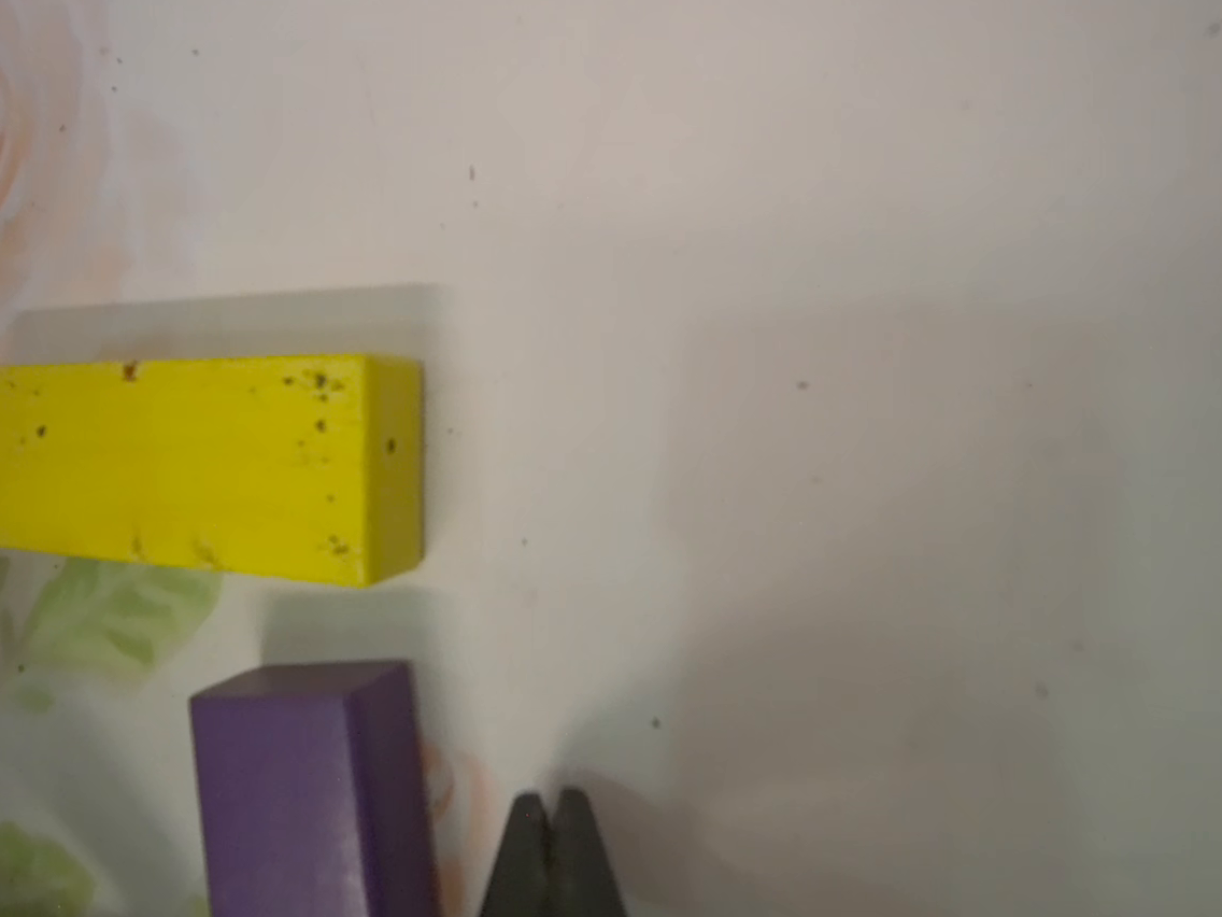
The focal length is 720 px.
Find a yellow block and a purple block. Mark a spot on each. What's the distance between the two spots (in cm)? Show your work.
Yellow block: at (225, 463), depth ≈ 10.3 cm
Purple block: at (303, 736), depth ≈ 9.8 cm
Gap across the image ≈ 3.6 cm
Depth gap = 10.3 − 9.8 = 0.5 cm
Straight-line distance = √(gap across the image² + depth gap²) = √(3.6² + 0.5²) = 3.6 cm
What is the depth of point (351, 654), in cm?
11.3
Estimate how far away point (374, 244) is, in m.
0.111
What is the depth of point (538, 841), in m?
0.083
